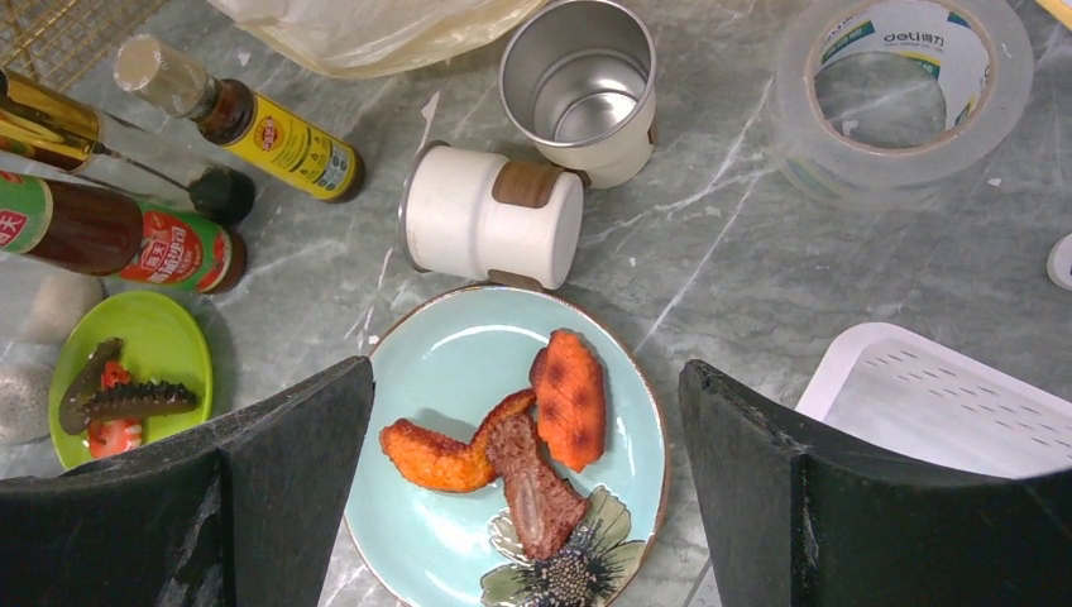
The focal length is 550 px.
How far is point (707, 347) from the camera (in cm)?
31.0
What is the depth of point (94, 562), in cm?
5.9
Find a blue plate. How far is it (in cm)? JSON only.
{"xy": [455, 353], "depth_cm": 33.8}
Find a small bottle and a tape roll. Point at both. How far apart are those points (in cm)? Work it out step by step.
Small bottle: pixel (239, 119), depth ≈ 28.7 cm
Tape roll: pixel (966, 43), depth ≈ 26.2 cm
Difference in the image plane ≈ 36.6 cm
Depth difference = 28.7 - 26.2 = 2.5 cm
Distance = √(difference in the image plane² + depth difference²) = √(36.6² + 2.5²) = 36.7 cm
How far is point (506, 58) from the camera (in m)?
0.273
